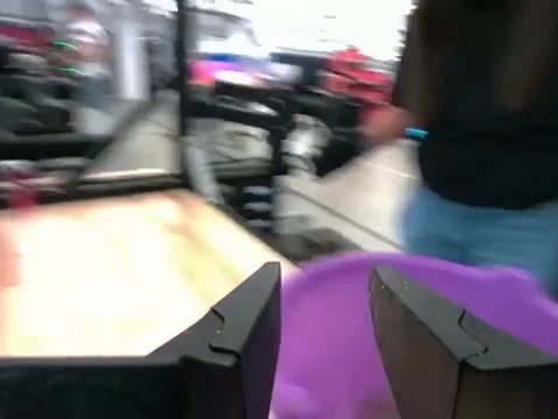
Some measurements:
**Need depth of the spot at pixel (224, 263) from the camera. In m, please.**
That's 0.489 m.

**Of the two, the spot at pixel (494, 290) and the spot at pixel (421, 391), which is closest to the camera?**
the spot at pixel (421, 391)

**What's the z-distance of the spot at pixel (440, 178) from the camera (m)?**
The depth is 0.750 m.

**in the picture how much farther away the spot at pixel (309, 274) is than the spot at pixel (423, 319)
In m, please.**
Approximately 0.157 m.

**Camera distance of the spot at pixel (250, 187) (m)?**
I'd estimate 0.930 m.

